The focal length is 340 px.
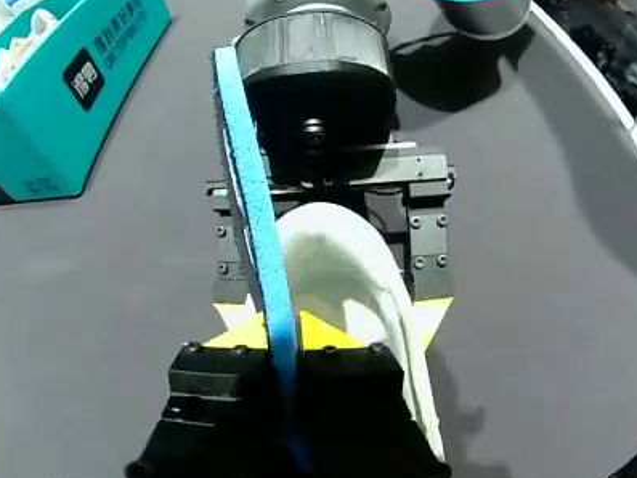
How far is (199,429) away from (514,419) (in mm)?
198

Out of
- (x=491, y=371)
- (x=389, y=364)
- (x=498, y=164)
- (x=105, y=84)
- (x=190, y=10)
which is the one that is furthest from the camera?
(x=190, y=10)

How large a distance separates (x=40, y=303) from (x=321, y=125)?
0.30 m

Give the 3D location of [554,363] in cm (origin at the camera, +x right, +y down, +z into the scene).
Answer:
(16.1, 9.2, 18.1)

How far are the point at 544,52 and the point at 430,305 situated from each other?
404 millimetres

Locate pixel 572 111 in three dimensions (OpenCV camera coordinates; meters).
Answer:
(0.282, -0.126, 0.276)

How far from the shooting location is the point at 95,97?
0.29m

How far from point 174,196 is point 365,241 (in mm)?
209

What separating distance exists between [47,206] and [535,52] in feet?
2.04

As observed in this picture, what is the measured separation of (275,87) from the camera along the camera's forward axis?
0.11 m

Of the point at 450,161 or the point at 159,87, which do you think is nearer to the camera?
the point at 450,161

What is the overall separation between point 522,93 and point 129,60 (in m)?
0.48

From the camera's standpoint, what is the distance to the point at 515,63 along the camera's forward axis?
316 millimetres

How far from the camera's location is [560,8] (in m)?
1.66

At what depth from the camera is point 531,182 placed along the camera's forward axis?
24.4 cm

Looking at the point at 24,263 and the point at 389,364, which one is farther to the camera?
the point at 24,263

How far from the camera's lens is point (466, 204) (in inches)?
9.55

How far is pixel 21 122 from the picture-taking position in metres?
0.19

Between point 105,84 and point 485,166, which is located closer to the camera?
point 485,166

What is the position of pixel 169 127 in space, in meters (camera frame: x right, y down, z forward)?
(-0.155, -0.112, 0.315)

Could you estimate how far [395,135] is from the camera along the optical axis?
278mm

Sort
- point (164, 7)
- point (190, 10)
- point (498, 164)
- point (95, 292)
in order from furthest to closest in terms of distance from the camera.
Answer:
point (190, 10)
point (164, 7)
point (498, 164)
point (95, 292)

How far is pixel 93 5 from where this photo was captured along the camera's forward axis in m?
0.25
